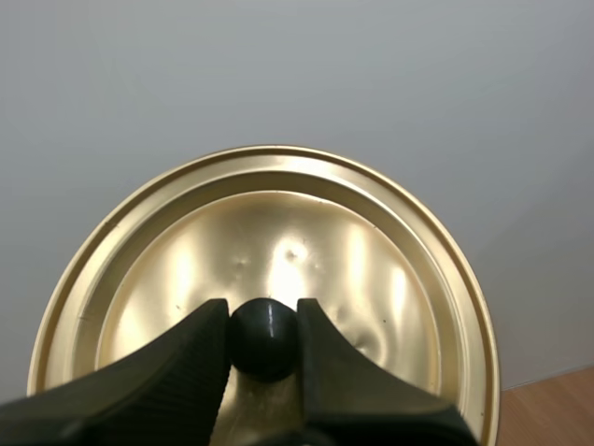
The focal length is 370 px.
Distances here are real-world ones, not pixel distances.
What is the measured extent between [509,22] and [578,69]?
11.0 centimetres

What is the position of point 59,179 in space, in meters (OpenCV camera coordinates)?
(-0.261, -0.047, 0.400)

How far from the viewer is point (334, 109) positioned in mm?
401

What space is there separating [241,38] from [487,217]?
15.01 inches

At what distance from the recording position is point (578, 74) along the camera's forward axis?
41.4 cm

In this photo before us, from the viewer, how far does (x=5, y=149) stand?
38.5 centimetres

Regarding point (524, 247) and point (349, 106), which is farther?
point (524, 247)

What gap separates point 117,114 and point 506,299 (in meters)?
0.591

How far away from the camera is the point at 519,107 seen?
423 millimetres

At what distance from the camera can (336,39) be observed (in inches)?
14.64

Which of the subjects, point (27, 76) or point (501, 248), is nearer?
point (27, 76)

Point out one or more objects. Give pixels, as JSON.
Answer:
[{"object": "gold lid", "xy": [277, 242]}]

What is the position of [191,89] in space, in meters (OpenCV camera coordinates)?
(-0.109, -0.139, 0.377)

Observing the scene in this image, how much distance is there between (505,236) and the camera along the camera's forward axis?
0.505 metres

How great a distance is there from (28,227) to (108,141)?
0.144m

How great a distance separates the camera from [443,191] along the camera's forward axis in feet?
1.505

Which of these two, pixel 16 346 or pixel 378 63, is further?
pixel 16 346

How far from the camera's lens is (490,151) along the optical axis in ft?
1.454
